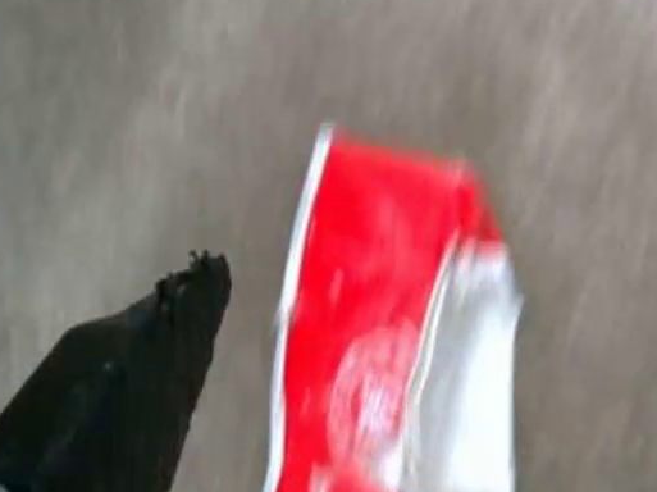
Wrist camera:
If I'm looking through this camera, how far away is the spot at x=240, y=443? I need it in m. Around 0.26 metres.
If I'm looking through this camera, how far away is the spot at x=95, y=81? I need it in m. Around 0.30 metres.
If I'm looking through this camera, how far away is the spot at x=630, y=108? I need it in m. Around 0.27 metres.
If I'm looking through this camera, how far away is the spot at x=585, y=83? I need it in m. Around 0.28 metres.
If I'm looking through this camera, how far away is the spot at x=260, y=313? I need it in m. Around 0.27 metres.
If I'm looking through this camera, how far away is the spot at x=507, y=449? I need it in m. Around 0.23 metres.
